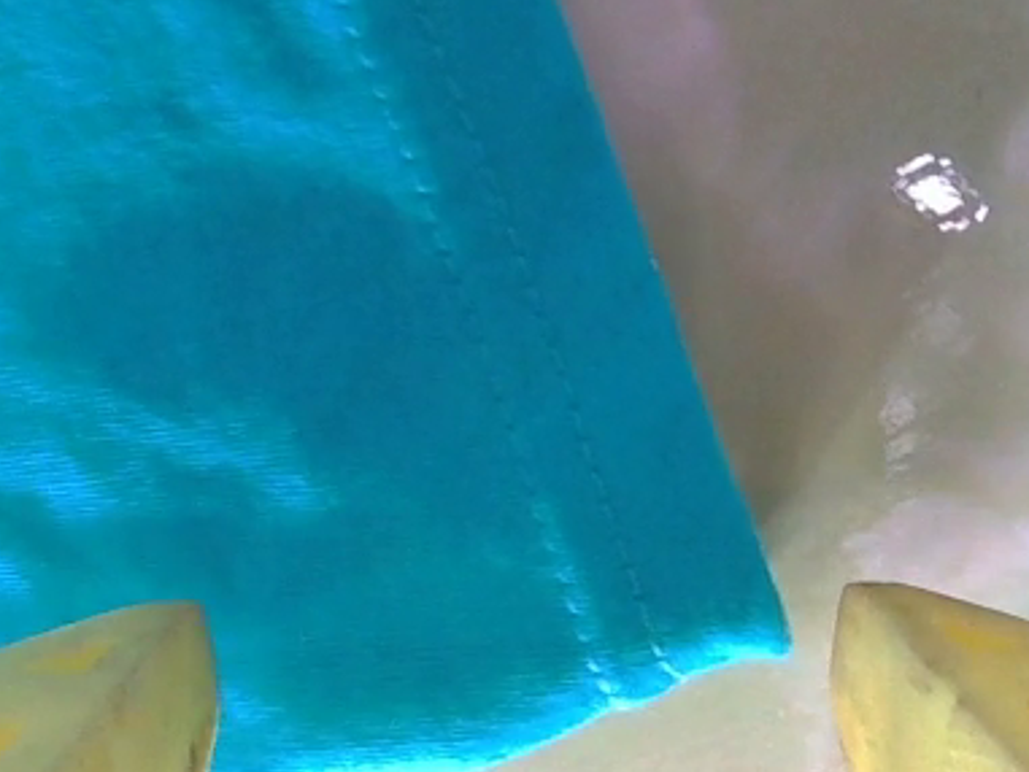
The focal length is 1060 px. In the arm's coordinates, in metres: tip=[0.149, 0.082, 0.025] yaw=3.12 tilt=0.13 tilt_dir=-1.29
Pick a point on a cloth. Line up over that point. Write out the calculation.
Cloth: pixel (133, 219)
Spot straight below the gripper: (527, 564)
Offset right in the picture ≈ -0.036 m
Offset up in the picture ≈ 0.035 m
Picture right, in the arm's axes = (cos(yaw), sin(yaw)) = (cos(3.12), sin(3.12)) = (-1.000, 0.022)
Picture up, in the arm's axes = (-sin(yaw), cos(yaw)) = (-0.022, -1.000)
Move = offset right × picture right + offset up × picture up = -0.036 × (-1.000, 0.022) + 0.035 × (-0.022, -1.000) = (0.035, -0.036) m
Goal = tip + move = (0.149, 0.082) + (0.035, -0.036) = (0.184, 0.046) m
Length of the move = √(0.035² + (-0.036)²) = 0.050 m
Already lined up (within 0.02 m)? 0.050 ≥ 0.02, so no
